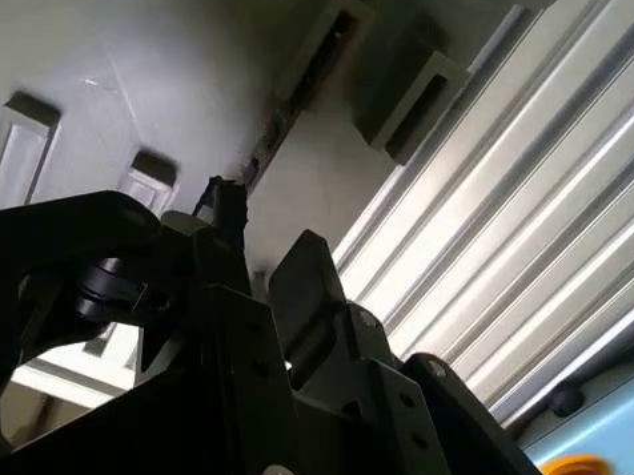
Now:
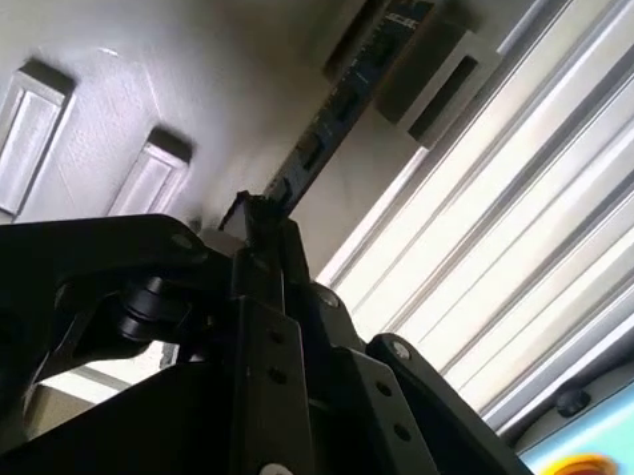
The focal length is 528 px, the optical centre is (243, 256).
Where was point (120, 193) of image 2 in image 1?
hidden
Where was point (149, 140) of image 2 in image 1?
[133, 165]
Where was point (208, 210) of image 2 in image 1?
hidden
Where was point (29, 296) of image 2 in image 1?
on the gripper
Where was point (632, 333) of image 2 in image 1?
[625, 333]
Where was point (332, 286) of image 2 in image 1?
hidden
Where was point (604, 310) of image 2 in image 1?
[595, 312]
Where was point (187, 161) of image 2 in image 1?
[170, 184]
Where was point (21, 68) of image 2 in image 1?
[8, 103]
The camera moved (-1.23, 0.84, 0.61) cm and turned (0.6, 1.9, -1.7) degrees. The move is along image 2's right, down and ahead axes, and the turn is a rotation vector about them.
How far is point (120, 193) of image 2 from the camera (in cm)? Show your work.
In image 1: hidden, so can't triangulate
Depth ≈ 19.7 cm
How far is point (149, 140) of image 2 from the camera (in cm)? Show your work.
In image 1: (133, 165)
Lens distortion: small
Without the rotation = (133, 165) rotated by (-0.6, -1.9, 1.7) degrees = (118, 167)
Shift in x = 118 - 149 = -31 px
Pixels from centre = 118 - 243 = -125 px
Depth = (focal length * move right - pixels from centre * move ahead) / shift = (528 * (-1.23) - (-125) * 0.61) / (-31) = (-649.44 - (-76.25)) / (-31) = -573.19 / (-31) = 18.5 cm
